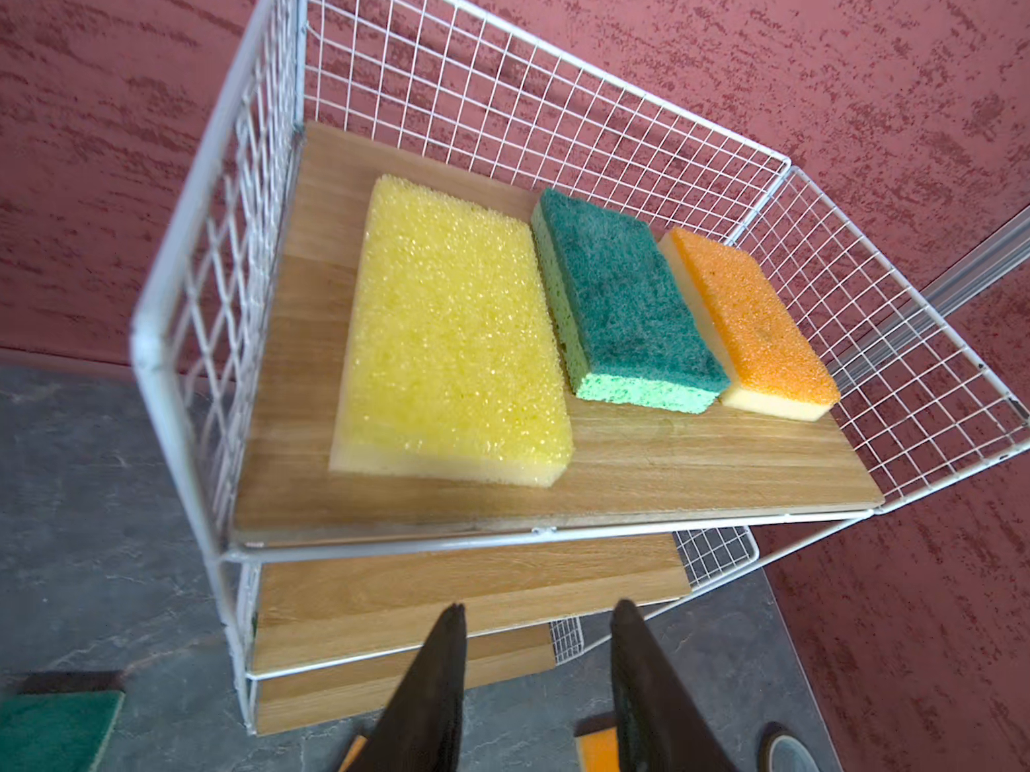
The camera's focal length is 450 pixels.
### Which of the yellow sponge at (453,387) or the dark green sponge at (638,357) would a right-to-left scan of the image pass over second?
the yellow sponge

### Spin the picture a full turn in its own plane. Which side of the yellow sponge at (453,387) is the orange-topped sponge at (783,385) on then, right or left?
right

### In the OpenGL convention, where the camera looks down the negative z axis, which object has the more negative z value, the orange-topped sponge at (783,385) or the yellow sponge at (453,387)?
the orange-topped sponge

